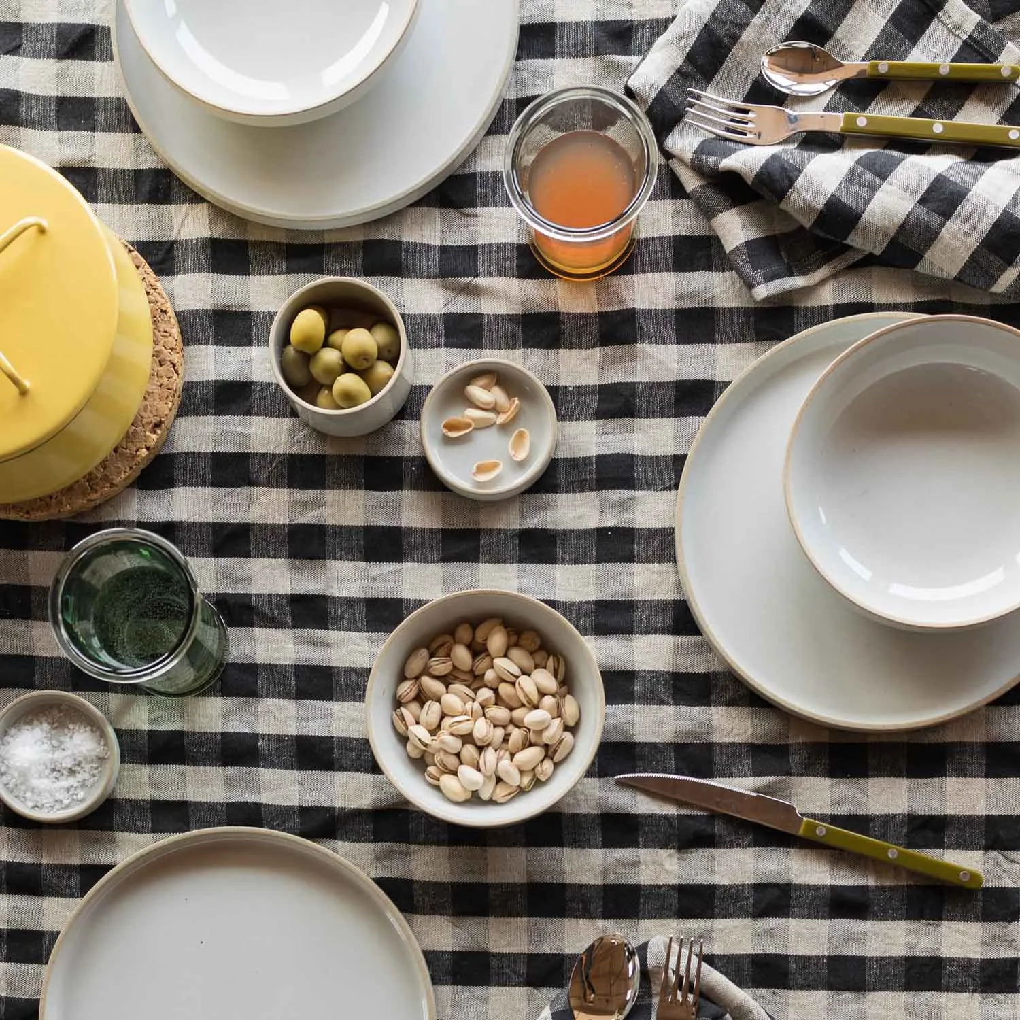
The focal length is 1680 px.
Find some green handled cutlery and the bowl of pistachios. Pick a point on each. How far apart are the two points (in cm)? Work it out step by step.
Green handled cutlery: at (793, 822), depth: about 101.0 cm
Bowl of pistachios: at (485, 708), depth: about 100.6 cm
Difference across the image: about 19.8 cm
Depth difference = 101.0 - 100.6 = 0.4 cm
Distance = sqrt(difference across the image^2 + depth difference^2) = sqrt(19.8^2 + 0.4^2) = 19.8 cm
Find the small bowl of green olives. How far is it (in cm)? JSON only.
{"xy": [341, 356], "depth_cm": 100.2}
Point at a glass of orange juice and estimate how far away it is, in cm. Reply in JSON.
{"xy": [581, 177], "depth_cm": 101.6}
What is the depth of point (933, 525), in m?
0.99
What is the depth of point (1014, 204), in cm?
98.7
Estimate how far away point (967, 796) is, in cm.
101.8
